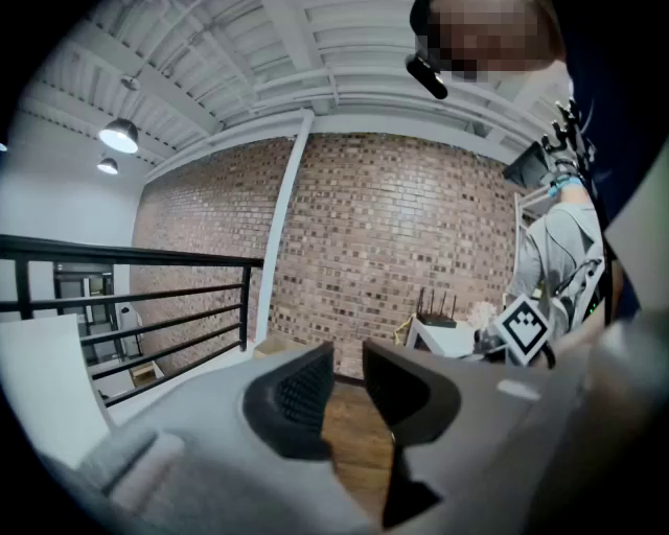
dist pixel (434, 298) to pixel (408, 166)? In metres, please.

Around 1.213 m.

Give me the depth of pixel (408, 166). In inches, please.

Roughly 49.7 in from the viewpoint.

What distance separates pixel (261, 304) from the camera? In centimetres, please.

126.4 cm or so.

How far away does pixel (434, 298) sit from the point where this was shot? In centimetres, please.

115.4 cm from the camera.

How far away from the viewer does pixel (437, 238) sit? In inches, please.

Approximately 46.3 in.

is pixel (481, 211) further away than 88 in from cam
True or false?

false

